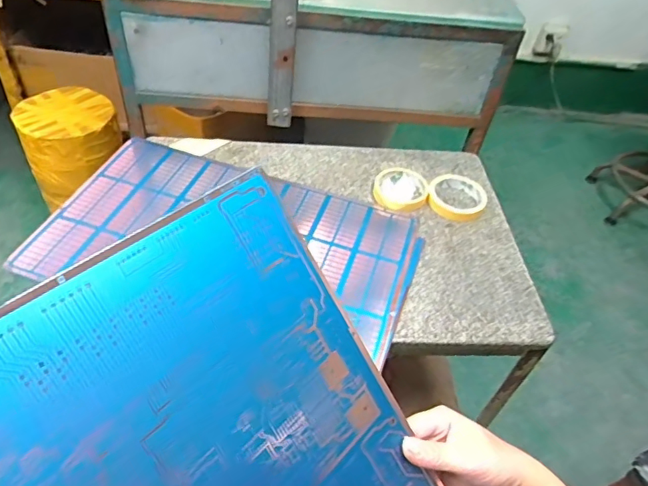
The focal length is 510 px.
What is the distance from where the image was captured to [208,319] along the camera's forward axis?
1.037 feet

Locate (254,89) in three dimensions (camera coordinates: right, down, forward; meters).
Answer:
(-0.114, -0.251, 0.827)

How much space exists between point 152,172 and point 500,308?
57.0 centimetres

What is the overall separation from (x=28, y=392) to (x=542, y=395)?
1196mm

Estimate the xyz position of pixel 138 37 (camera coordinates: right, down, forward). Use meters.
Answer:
(-0.283, -0.313, 0.770)

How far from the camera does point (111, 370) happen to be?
0.910ft

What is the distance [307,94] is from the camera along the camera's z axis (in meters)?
0.867

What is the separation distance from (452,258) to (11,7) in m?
1.241

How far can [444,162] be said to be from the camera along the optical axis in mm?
921

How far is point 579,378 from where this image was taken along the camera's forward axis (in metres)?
1.247

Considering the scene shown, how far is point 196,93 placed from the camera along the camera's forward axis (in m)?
0.840

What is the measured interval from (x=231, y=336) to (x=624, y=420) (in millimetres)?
1232

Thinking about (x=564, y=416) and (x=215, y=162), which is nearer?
(x=215, y=162)

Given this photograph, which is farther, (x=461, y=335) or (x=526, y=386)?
(x=526, y=386)

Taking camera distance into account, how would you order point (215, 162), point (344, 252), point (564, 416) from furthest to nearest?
point (564, 416) → point (215, 162) → point (344, 252)

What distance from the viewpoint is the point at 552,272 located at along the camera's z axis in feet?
5.012

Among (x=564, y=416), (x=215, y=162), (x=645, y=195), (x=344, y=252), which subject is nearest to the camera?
(x=344, y=252)

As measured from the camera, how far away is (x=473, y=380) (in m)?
1.191

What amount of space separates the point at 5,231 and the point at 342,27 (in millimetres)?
1122

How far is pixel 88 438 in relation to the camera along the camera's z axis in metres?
0.266

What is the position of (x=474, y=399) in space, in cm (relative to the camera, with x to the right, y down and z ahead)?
(35.5, 36.8, 119.6)

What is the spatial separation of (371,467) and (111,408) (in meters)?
0.194
